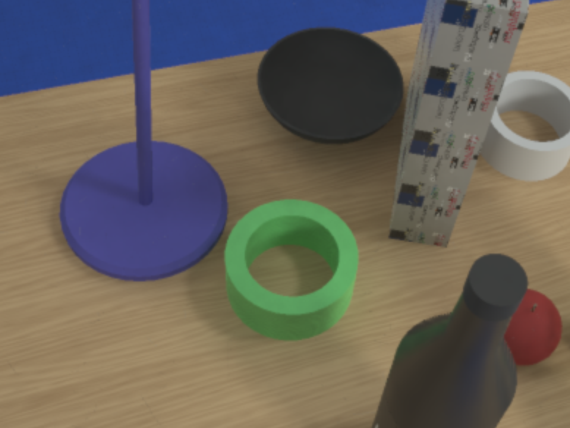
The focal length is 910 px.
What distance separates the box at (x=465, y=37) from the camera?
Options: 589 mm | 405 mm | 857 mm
589 mm

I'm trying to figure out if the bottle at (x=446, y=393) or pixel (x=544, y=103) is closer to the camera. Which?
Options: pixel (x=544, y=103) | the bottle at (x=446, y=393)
the bottle at (x=446, y=393)

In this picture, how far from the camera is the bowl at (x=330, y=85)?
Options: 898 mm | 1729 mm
898 mm

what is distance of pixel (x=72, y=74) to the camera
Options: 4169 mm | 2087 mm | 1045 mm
2087 mm

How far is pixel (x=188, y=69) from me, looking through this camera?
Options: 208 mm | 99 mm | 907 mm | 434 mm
907 mm

